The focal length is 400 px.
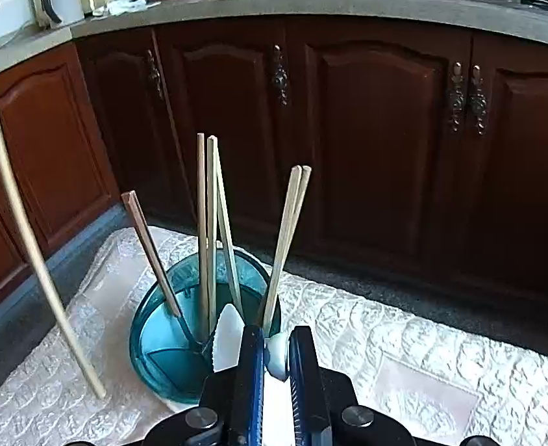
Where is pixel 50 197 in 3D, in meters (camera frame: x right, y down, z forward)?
(-0.778, -0.096, 1.247)

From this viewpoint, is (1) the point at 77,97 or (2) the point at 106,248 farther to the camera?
(1) the point at 77,97

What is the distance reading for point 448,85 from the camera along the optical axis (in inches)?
28.22

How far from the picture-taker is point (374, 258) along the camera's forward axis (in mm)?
1099

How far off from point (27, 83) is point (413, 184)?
1.171 m

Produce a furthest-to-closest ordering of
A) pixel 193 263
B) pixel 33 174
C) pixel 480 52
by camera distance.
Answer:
pixel 33 174, pixel 480 52, pixel 193 263

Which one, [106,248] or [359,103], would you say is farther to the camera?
[359,103]

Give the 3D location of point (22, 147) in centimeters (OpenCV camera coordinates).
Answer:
(-80.6, -24.9, 109.1)

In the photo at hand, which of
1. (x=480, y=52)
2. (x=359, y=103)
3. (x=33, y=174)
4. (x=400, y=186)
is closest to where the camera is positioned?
(x=480, y=52)

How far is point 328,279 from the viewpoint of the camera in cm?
119.8

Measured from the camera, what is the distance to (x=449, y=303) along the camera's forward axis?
3.496 feet

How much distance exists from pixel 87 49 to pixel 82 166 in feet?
1.394

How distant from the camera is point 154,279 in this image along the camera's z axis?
45.6cm

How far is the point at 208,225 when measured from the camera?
31.2 centimetres

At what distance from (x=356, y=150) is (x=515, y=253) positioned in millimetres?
468

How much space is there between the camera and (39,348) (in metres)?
0.424

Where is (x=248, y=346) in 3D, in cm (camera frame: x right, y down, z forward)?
(-0.7, 3.5, 11.0)

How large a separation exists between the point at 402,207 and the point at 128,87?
88.6 centimetres

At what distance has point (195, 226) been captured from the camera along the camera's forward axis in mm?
1407

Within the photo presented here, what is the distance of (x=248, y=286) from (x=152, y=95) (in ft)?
3.190

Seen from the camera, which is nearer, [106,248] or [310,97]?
[106,248]

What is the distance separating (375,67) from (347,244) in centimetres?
51.9

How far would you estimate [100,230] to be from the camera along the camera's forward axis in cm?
148.8
